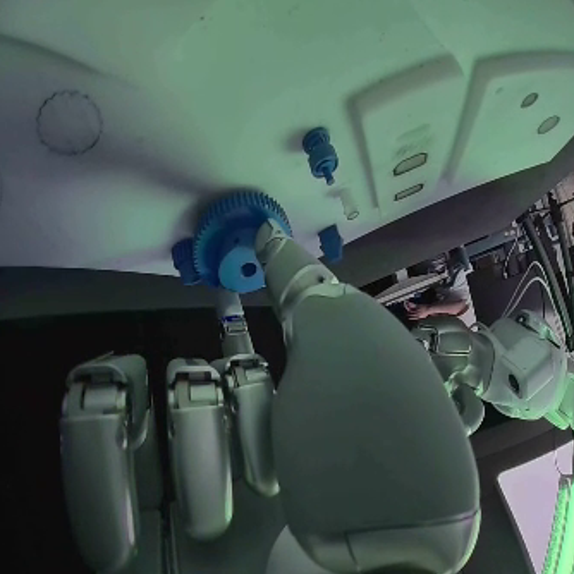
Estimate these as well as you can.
(1) Camera-to-point at 98,181 range? (in mm)
Solution: 79 millimetres
(2) Say the depth of the point at 193,189. (in mm)
Solution: 114 millimetres
(3) does the point at 332,107 exceed 40 millimetres in distance from the camera
Solution: Yes
(4) Work out how far the point at 222,238 is from the camera's viewpoint. (in mm)
Solution: 132 millimetres
(5) The point at 394,293: more than 2700 millimetres from the lens or not?
Solution: No
(6) How far into the scene is the point at 124,213, counting from the camera? (in mm)
Solution: 104 millimetres
(7) Find the real distance, not the image one, between the point at 98,181 and the point at 394,293. (in mm)
Solution: 1537 millimetres
